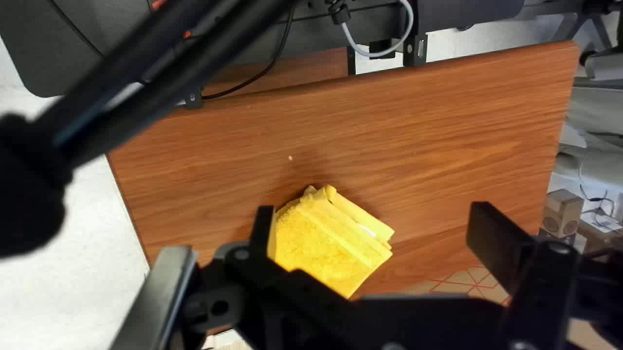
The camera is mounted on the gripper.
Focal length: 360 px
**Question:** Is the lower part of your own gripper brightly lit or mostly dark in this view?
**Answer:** Mostly dark

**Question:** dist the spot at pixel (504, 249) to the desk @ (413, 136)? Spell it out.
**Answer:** Three hundred forty-four millimetres.

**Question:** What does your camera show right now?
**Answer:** A folded yellow cloth lies on a brown wood-grain tabletop, with dark gripper parts in front and cables and black equipment around the edges.

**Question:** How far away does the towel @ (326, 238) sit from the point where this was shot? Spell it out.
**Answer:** Four hundred sixty-three millimetres.

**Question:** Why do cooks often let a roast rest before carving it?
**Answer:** Resting helps the meat hold on to its juices when it is cut.

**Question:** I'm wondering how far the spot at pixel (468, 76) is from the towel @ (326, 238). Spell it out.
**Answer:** Two hundred seventy-five millimetres.

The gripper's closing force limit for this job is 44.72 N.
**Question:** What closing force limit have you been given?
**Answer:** 44.72 N

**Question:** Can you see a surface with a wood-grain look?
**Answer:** Yes, I can.

